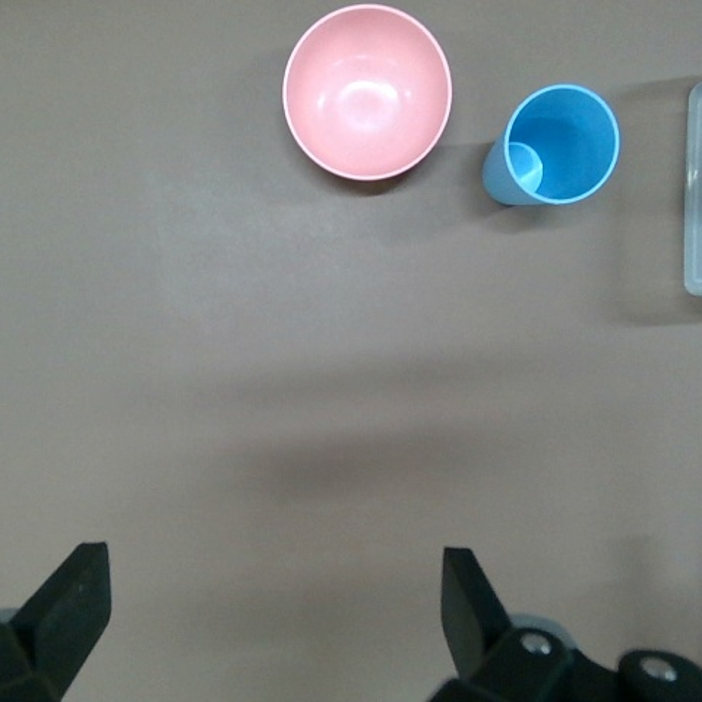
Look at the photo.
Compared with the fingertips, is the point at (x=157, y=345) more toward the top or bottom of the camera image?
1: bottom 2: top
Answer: 2: top
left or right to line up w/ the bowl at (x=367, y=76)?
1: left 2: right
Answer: 2: right
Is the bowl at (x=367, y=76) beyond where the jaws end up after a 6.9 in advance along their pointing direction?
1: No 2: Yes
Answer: 2: Yes
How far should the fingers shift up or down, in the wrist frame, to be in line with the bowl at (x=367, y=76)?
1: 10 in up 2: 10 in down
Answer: 1: 10 in up
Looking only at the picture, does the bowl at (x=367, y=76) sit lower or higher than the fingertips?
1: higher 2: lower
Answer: 1: higher
